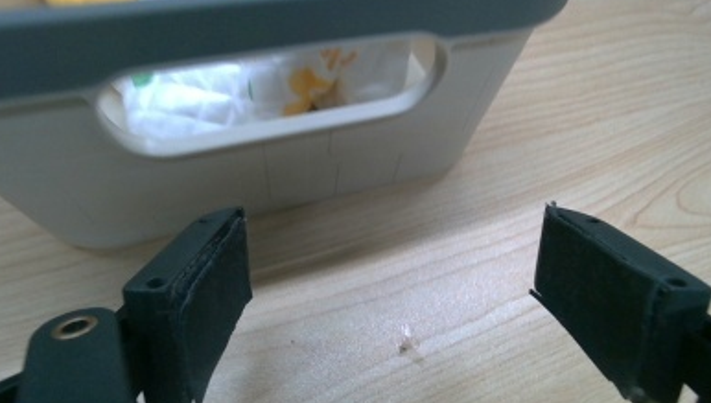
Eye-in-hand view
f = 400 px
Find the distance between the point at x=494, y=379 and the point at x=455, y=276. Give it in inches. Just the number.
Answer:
1.5
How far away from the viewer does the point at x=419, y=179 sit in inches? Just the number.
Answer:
6.9
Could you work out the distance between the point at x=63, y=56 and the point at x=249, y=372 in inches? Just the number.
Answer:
3.8
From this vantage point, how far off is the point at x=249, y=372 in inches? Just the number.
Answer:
4.9
